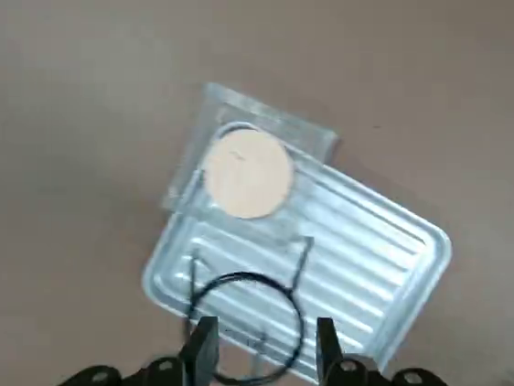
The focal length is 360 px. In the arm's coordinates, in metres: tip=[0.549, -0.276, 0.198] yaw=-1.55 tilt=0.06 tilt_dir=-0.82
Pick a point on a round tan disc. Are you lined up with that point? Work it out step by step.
Round tan disc: at (246, 172)
Spot straight below the gripper: (273, 252)
Offset right in the picture: about -0.025 m
Offset up in the picture: about 0.079 m
Picture right, in the arm's axes = (cos(yaw), sin(yaw)) = (cos(-1.55), sin(-1.55)) = (0.021, -1.000)
Picture up, in the arm's axes = (-sin(yaw), cos(yaw)) = (1.000, 0.021)
Move = offset right * picture right + offset up * picture up = -0.025 * (0.021, -1.000) + 0.079 * (1.000, 0.021) = (0.078, 0.027) m
Goal = tip + move = (0.549, -0.276) + (0.078, 0.027) = (0.627, -0.249) m
Distance to move = sqrt(0.078^2 + 0.027^2) = 0.083 m
Lined up (within 0.02 m)? 0.083 >= 0.02, so no
